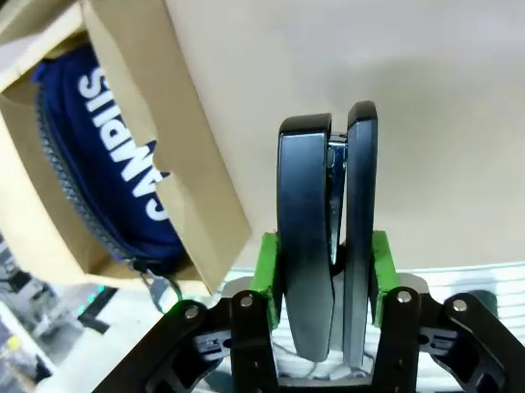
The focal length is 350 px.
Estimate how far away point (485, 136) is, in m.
0.232
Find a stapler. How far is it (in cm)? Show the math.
Location: (326, 210)
Opposite edges: (278, 230), (371, 234)
Apparent span = √((371 − 278)² + (234 − 230)²) = 93 px
True span ≈ 3.3 cm
Distance from the camera = focal length × true span / apparent span = 350 × 3.3 / 93 = 12.4 cm
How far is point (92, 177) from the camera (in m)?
0.256
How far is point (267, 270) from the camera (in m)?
0.120
